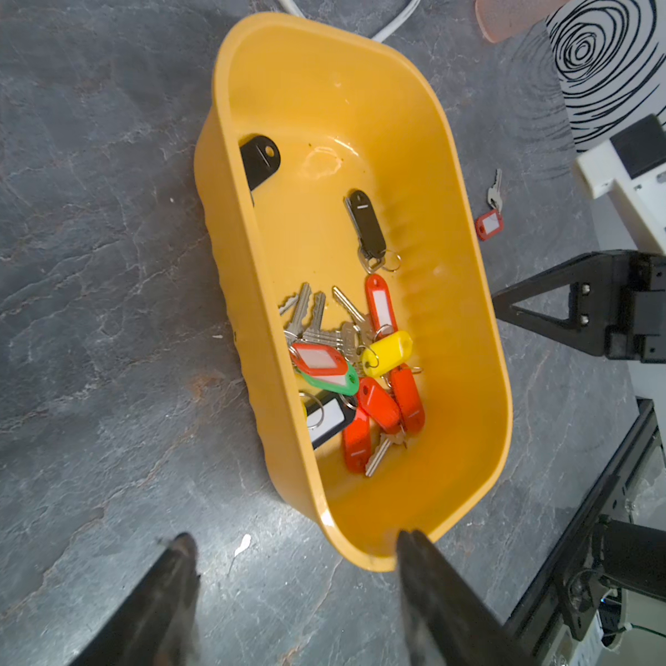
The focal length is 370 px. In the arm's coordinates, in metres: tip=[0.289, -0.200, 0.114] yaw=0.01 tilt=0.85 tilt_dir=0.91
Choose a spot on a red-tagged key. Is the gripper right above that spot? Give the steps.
Red-tagged key: pixel (377, 403)
Spot straight below the gripper: (172, 478)
Error right in the image ≈ 0.130 m
Error up in the image ≈ 0.033 m
Image right, in the arm's axes = (cos(yaw), sin(yaw)) = (cos(0.01), sin(0.01)) = (1.000, 0.010)
Image up, in the arm's axes = (-sin(yaw), cos(yaw)) = (-0.010, 1.000)
Move = error right × image right + error up × image up = 0.130 × (1.000, 0.010) + 0.033 × (-0.010, 1.000) = (0.130, 0.034) m
Target = tip + move = (0.289, -0.200) + (0.130, 0.034) = (0.419, -0.166) m
Distance to move = √(0.130² + 0.034²) = 0.134 m
Lined up (within 0.02 m)? 0.134 ≥ 0.02, so no
